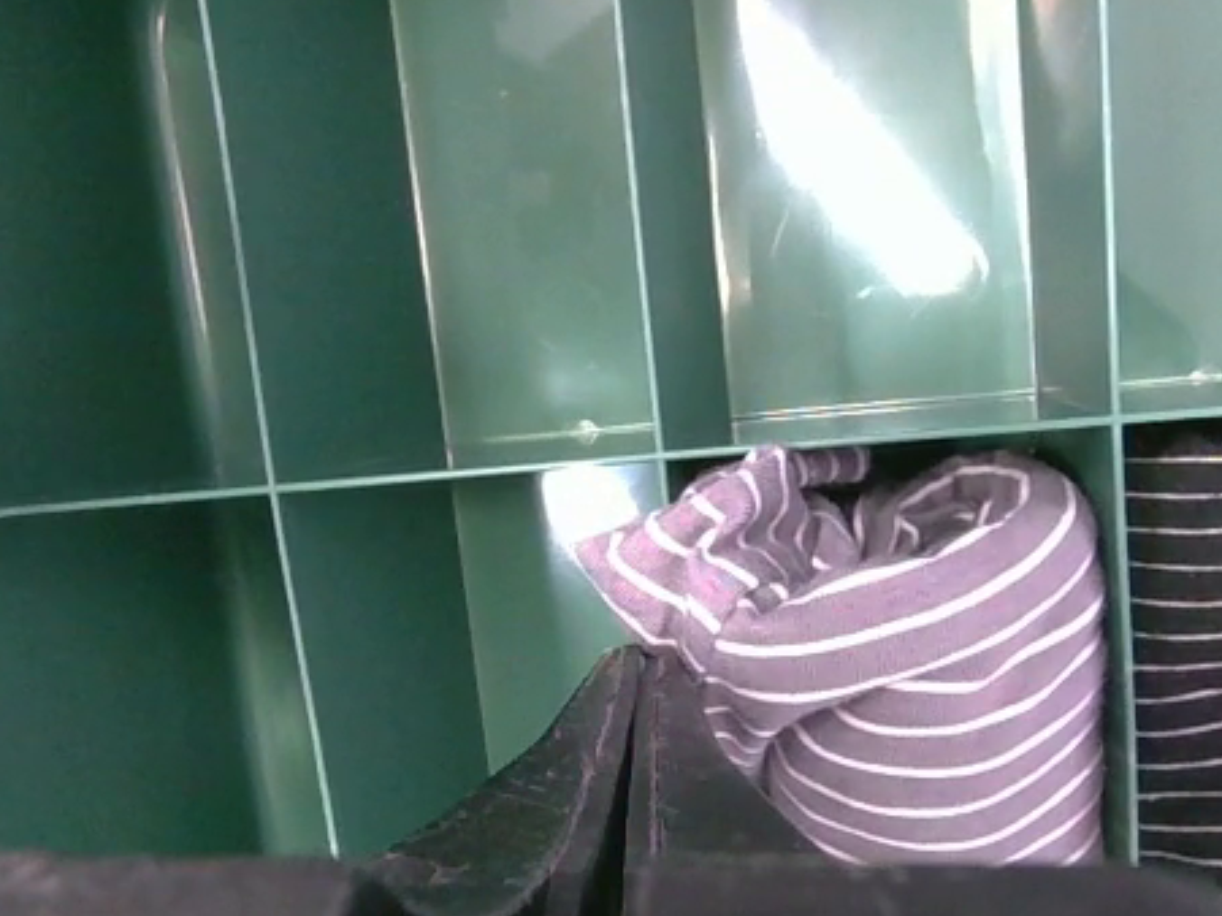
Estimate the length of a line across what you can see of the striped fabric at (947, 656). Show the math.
Real span ≈ 5.5 cm
Opposite edges: (679, 651), (1104, 660)
Span in the image = √((1104 − 679)² + (660 − 651)²) = 425 px
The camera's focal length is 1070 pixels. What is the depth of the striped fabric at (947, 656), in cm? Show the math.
Distance = focal length × real span ÷ span in the image = 1070 × 5.5 ÷ 425 = 13.8 cm
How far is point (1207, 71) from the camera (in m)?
0.18
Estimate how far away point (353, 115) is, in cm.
19.0
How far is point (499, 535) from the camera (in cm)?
22.4
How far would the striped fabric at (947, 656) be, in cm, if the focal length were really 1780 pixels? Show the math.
Distance = focal length × real span ÷ span in the image = 1780 × 5.5 ÷ 425 = 23.0 cm
